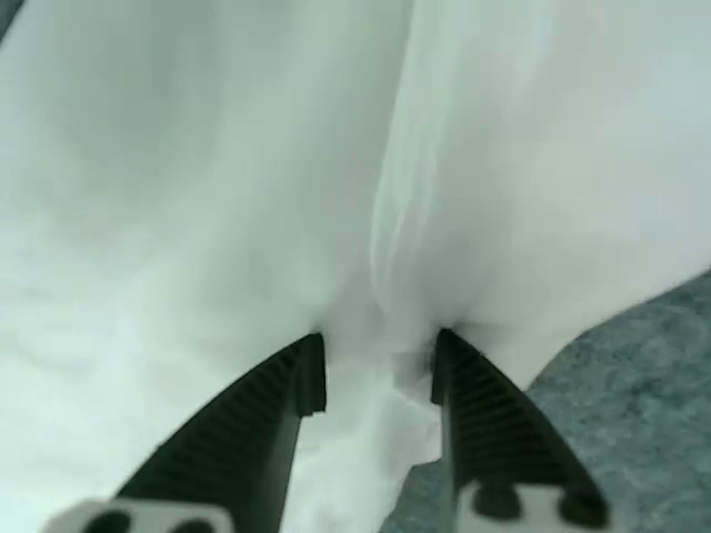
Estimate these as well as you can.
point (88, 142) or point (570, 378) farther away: point (570, 378)
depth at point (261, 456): 4.3 inches
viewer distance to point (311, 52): 3.8 inches
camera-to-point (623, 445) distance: 6.0 inches
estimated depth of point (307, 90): 4.0 inches
